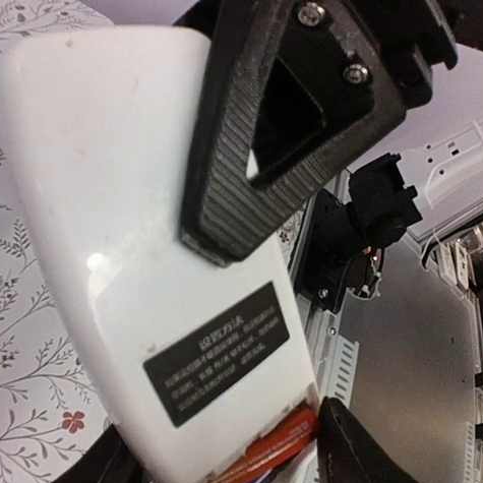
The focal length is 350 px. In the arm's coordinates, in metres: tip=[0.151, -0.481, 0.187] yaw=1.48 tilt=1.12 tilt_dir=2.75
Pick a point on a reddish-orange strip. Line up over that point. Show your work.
Reddish-orange strip: pixel (272, 445)
Going straight down, the gripper lands at: (234, 418)
Error right in the picture ≈ 0.003 m
Error up in the picture ≈ -0.009 m
Picture right, in the arm's axes = (cos(yaw), sin(yaw)) = (cos(1.48), sin(1.48)) = (0.091, 0.996)
Picture up, in the arm's axes = (-sin(yaw), cos(yaw)) = (-0.996, 0.091)
Move = error right · picture right + error up · picture up = 0.003 · (0.091, 0.996) + (-0.009) · (-0.996, 0.091) = (0.009, 0.002) m
New position = tip + move = (0.151, -0.481) + (0.009, 0.002) = (0.160, -0.479) m
Length of the move = √(0.009² + 0.002²) = 0.009 m
Lined up before moving (within 0.02 m)? 0.009 < 0.02, so yes
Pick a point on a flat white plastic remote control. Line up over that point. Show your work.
Flat white plastic remote control: pixel (115, 203)
Going straight down, the gripper lands at: (234, 418)
Error right in the picture ≈ -0.050 m
Error up in the picture ≈ 0.029 m
Picture right, in the arm's axes = (cos(yaw), sin(yaw)) = (cos(1.48), sin(1.48)) = (0.091, 0.996)
Picture up, in the arm's axes = (-sin(yaw), cos(yaw)) = (-0.996, 0.091)
Move = error right · picture right + error up · picture up = -0.050 · (0.091, 0.996) + 0.029 · (-0.996, 0.091) = (-0.033, -0.047) m
New position = tip + move = (0.151, -0.481) + (-0.033, -0.047) = (0.118, -0.528) m
Length of the move = √((-0.033)² + (-0.047)²) = 0.057 m
Lined up before moving (within 0.02 m)? 0.057 ≥ 0.02, so no
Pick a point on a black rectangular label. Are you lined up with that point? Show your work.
Black rectangular label: pixel (217, 356)
Going straight down, the gripper lands at: (234, 418)
Error right in the picture ≈ -0.021 m
Error up in the picture ≈ 0.010 m
Picture right, in the arm's axes = (cos(yaw), sin(yaw)) = (cos(1.48), sin(1.48)) = (0.091, 0.996)
Picture up, in the arm's axes = (-sin(yaw), cos(yaw)) = (-0.996, 0.091)
Move = error right · picture right + error up · picture up = -0.021 · (0.091, 0.996) + 0.010 · (-0.996, 0.091) = (-0.012, -0.020) m
New position = tip + move = (0.151, -0.481) + (-0.012, -0.020) = (0.139, -0.501) m
Length of the move = √((-0.012)² + (-0.020)²) = 0.023 m
Lined up (within 0.02 m)? 0.023 ≥ 0.02, so no
